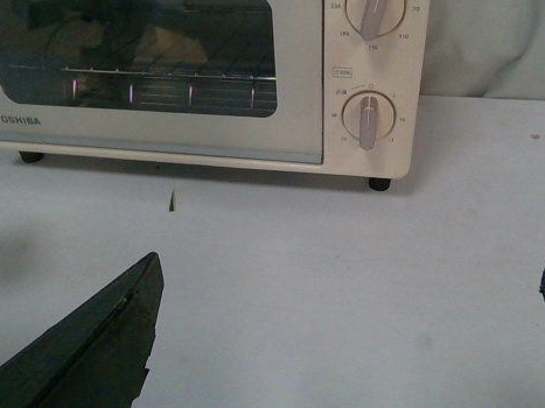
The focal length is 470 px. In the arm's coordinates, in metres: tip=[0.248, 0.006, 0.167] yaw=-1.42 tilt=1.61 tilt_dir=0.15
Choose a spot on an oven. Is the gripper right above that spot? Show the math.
Oven: pixel (305, 39)
Where the gripper would land: below the image
Gap right in the image ≈ -0.009 m
Gap up in the image ≈ 0.222 m
Image right, in the arm's axes = (cos(yaw), sin(yaw)) = (cos(-1.42), sin(-1.42)) = (0.150, -0.989)
Image up, in the arm's axes = (-sin(yaw), cos(yaw)) = (0.989, 0.150)
Move = gap right × image right + gap up × image up = -0.009 × (0.150, -0.989) + 0.222 × (0.989, 0.150) = (0.218, 0.042) m
Target = tip + move = (0.248, 0.006) + (0.218, 0.042) = (0.466, 0.048) m
Distance to move = √(0.218² + 0.042²) = 0.222 m
Lined up (within 0.02 m)? 0.222 ≥ 0.02, so no
